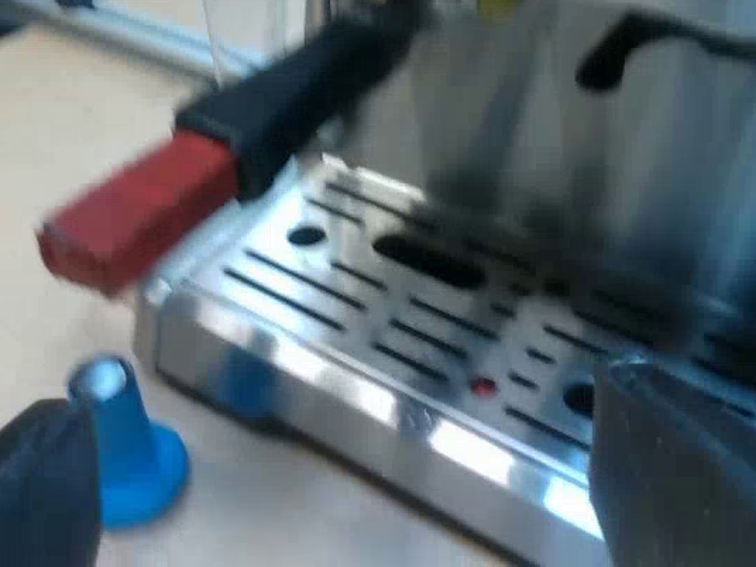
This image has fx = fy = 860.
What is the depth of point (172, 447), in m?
0.363
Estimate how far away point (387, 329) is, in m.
0.356
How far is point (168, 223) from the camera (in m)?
0.201
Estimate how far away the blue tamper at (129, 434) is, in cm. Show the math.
True span ≈ 7.1 cm
Endpoints: (109, 355), (153, 521)
Span in pixels = √((153 - 109)² + (521 - 355)²) = 172 px
Depth = focal length · true span / span in pixels = 860 · 7.1 / 172 = 35.5 cm
